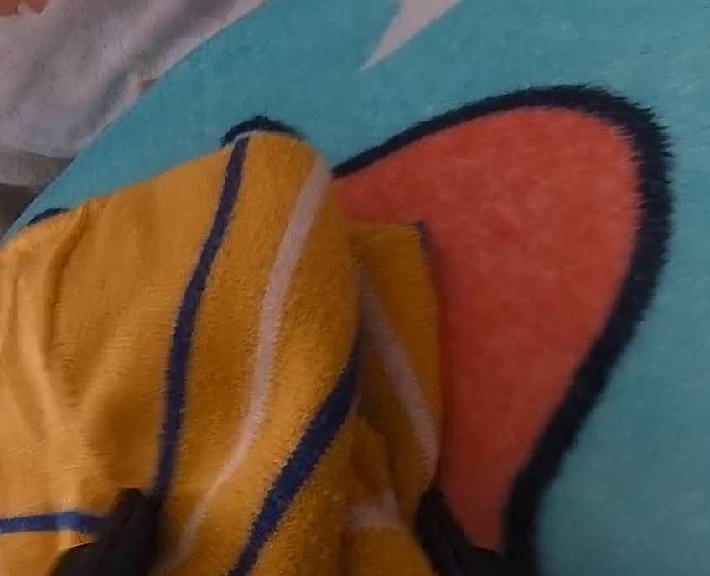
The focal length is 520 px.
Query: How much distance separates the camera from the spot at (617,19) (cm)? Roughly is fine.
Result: 13 centimeters.
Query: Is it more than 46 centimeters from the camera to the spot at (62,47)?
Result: No.
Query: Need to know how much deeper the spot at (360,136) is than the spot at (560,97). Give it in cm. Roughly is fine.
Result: 3 centimeters.
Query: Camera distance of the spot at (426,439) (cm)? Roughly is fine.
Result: 11 centimeters.
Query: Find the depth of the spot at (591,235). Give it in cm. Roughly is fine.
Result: 12 centimeters.
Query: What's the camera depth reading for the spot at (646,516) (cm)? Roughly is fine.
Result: 9 centimeters.
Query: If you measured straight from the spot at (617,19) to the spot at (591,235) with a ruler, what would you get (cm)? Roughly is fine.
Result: 8 centimeters.
